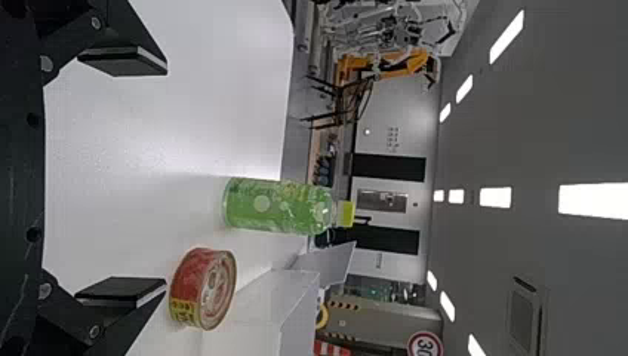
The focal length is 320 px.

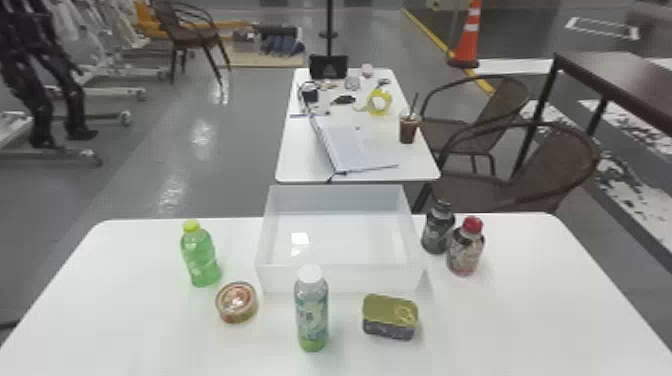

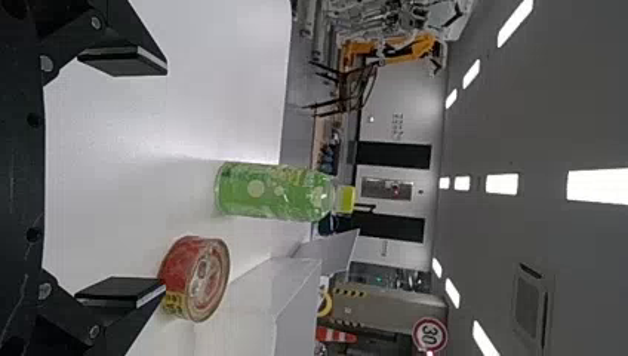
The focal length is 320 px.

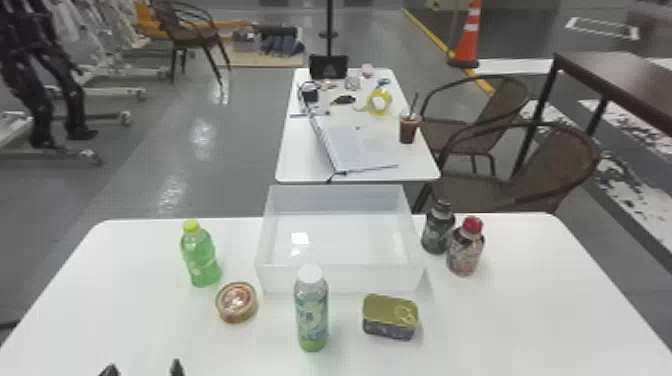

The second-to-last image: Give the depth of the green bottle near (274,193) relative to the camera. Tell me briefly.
Around 34.2 cm.
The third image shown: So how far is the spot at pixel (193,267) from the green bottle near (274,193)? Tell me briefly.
Around 11.0 cm.
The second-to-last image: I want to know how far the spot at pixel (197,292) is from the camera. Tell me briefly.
28.0 cm from the camera.
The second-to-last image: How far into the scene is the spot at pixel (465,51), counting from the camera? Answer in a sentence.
It's 814.1 cm away.
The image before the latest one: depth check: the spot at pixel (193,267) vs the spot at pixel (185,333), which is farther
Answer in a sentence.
That would be the spot at pixel (185,333).
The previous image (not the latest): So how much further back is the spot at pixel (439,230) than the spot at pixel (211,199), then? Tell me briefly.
Close to 932.8 cm.
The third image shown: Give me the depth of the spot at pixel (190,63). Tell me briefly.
30.0 cm.
